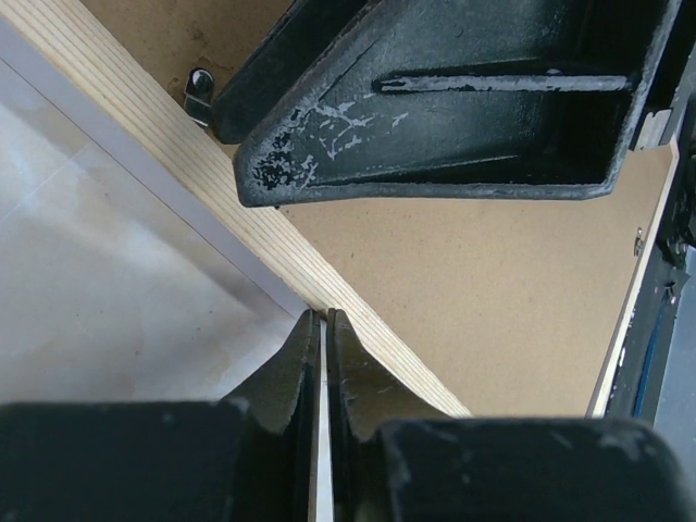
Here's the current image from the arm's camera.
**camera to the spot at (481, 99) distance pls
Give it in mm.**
101 mm

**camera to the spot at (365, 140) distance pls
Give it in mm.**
98 mm

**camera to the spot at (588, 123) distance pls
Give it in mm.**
103 mm

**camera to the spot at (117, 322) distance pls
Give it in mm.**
123 mm

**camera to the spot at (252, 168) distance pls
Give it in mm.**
94 mm

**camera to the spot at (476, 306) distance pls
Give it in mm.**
233 mm

